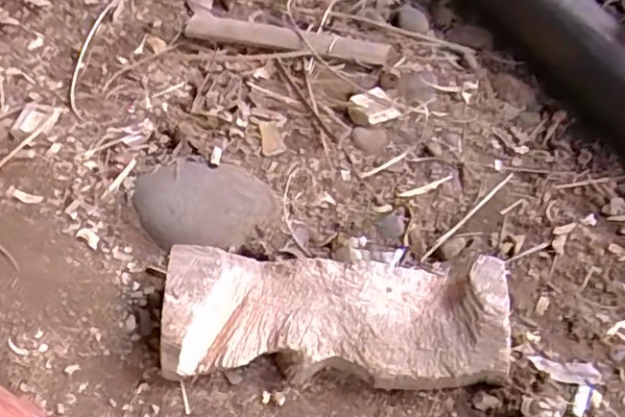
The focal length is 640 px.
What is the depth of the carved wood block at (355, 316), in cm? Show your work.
Endpoints: (161, 311), (510, 325)
Physical size ≈ 30.0 cm
Size in pixels = √((510 − 161)² + (325 − 311)²) = 349 px
Distance from the camera = focal length × physical size / size in pixels = 640 × 30.0 / 349 = 55.0 cm
